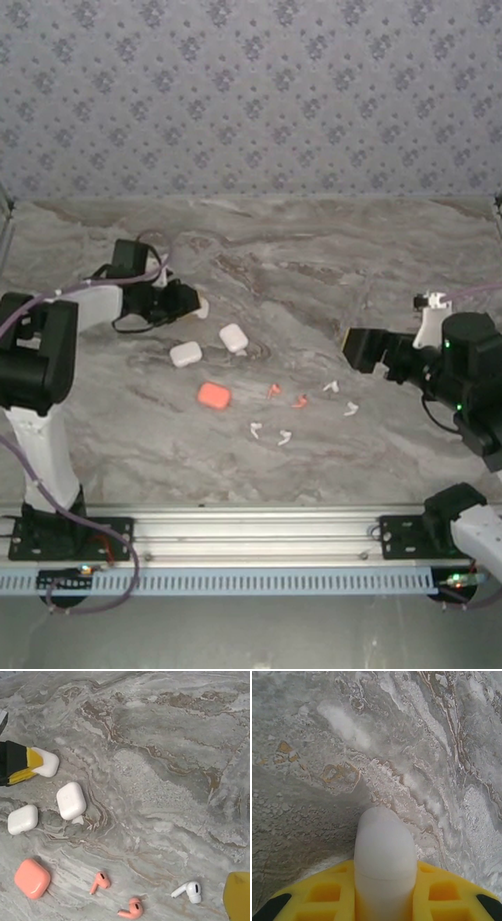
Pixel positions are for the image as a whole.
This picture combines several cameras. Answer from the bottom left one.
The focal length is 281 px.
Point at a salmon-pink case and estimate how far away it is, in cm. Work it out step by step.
Pixel: (31, 878)
Opposite edges: (22, 891), (42, 866)
Apparent size = sqrt((42 - 22)^2 + (891 - 866)^2) = 32 px
True size ≈ 4.5 cm
Distance = focal length * true size / apparent size = 281 * 4.5 / 32 = 39.5 cm
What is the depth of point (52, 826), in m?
0.45
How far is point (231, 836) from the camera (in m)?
0.31
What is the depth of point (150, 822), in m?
0.37
